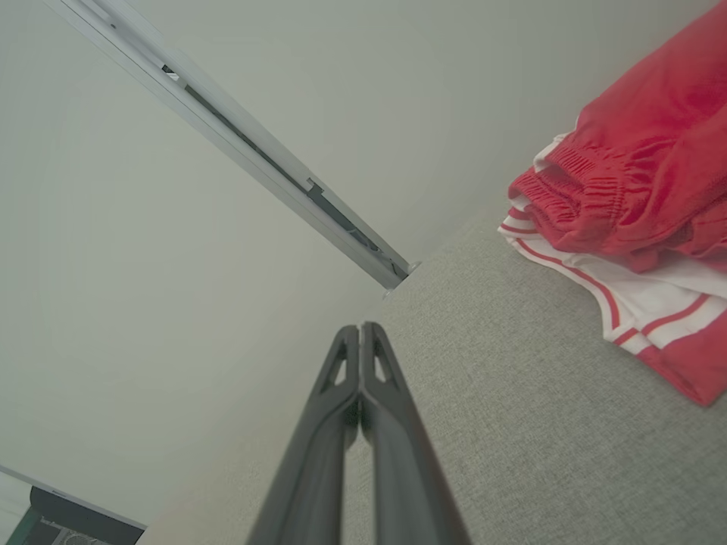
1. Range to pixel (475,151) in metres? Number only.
0.675
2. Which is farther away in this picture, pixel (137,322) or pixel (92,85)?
pixel (137,322)
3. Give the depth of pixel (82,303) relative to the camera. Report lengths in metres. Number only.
0.695
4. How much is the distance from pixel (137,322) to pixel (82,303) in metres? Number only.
0.103
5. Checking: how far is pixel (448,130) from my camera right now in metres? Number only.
0.658
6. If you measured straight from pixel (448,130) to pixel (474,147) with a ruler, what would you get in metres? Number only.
0.056
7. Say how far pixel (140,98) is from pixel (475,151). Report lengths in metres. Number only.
0.558
